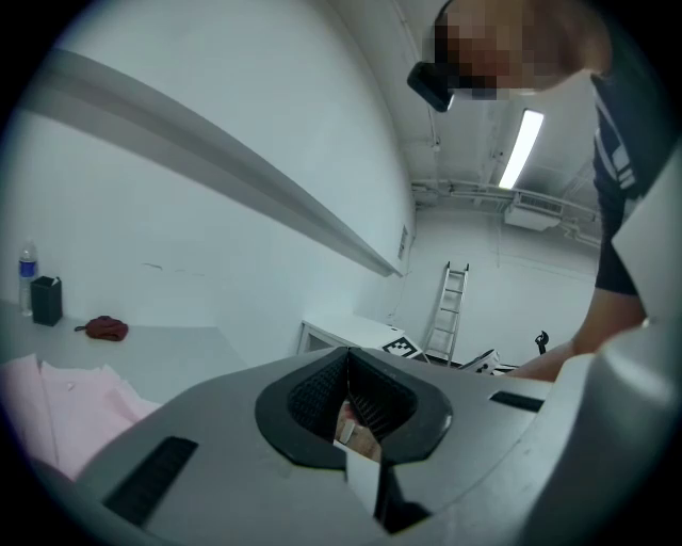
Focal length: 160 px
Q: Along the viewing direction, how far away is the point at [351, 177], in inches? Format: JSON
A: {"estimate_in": 37.8}
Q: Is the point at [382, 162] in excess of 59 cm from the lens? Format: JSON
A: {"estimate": true}
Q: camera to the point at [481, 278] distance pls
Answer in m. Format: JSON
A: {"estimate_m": 2.354}
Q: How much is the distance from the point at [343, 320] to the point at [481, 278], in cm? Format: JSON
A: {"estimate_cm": 266.4}
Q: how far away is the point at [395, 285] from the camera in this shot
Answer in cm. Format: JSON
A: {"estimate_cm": 281.2}
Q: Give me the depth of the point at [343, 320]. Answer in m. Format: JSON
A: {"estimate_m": 1.327}
